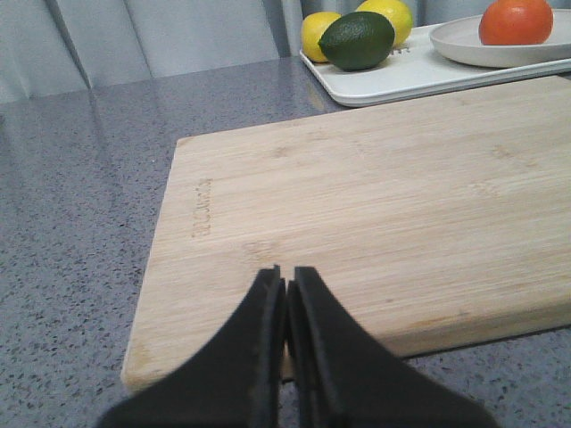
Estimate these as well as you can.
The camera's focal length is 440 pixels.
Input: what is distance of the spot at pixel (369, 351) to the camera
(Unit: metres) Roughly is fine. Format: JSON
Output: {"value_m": 0.07}
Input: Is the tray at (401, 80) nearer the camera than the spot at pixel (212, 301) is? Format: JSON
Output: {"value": false}
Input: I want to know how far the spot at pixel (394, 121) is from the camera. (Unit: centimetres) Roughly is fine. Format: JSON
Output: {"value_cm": 33}
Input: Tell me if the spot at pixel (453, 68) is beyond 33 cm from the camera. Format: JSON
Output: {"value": true}
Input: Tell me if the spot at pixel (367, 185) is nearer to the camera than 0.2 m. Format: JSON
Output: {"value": false}
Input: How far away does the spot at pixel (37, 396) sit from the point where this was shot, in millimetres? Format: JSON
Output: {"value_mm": 177}
